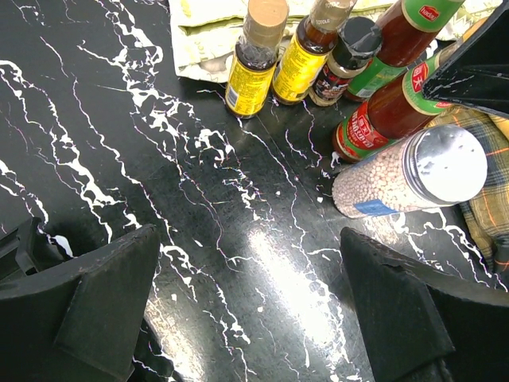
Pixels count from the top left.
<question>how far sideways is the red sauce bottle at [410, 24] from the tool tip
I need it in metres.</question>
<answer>Right 0.128 m.</answer>
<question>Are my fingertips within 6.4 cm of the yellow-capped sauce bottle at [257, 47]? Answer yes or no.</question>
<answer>No.</answer>
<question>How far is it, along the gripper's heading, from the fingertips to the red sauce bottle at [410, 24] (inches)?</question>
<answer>7.4 in.</answer>
